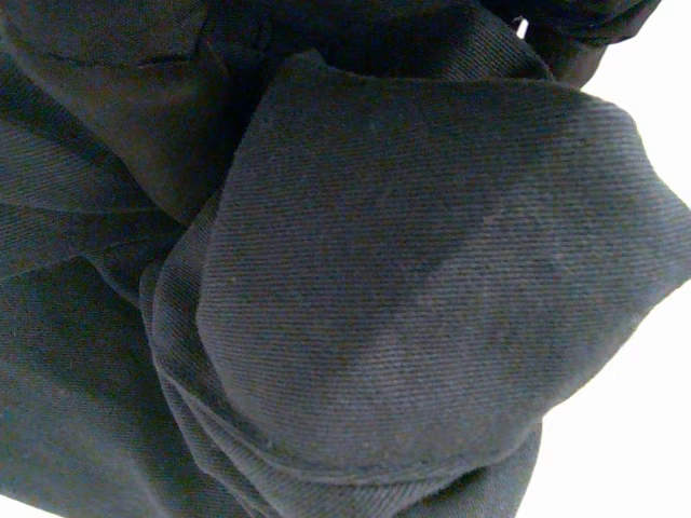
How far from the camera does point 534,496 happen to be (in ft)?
1.579

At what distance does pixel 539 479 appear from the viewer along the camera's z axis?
48.4cm

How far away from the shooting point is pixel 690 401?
49.6 centimetres

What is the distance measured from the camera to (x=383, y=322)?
0.066 m

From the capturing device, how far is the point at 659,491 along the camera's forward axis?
0.476 m

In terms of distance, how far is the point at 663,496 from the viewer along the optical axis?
18.68 inches

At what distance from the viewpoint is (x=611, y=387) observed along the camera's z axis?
50.4 cm

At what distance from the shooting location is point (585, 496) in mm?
479

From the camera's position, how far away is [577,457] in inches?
19.26
